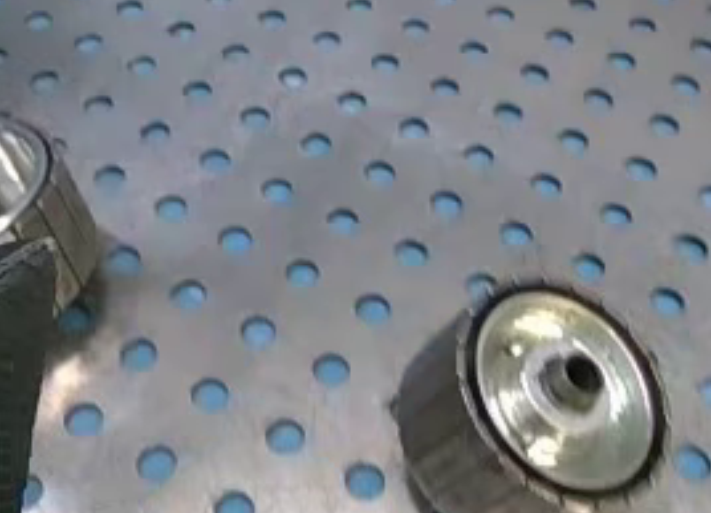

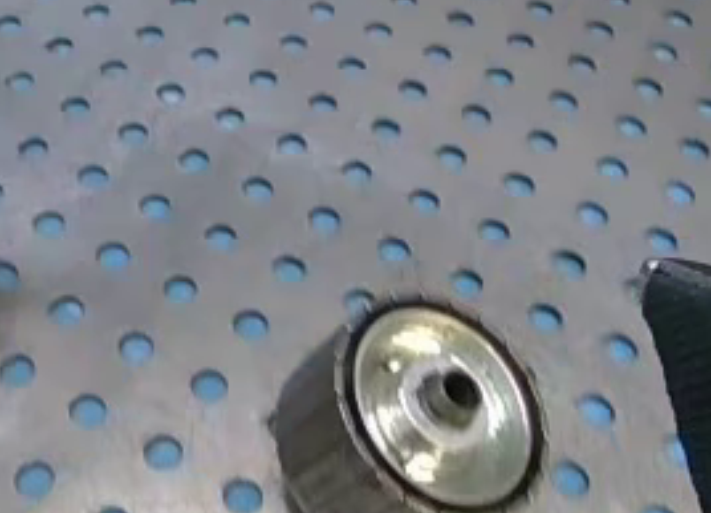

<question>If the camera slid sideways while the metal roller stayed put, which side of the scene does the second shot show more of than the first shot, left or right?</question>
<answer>Right.</answer>
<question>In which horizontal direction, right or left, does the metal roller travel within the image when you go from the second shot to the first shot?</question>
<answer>Right.</answer>
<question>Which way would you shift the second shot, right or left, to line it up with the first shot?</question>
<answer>Right.</answer>
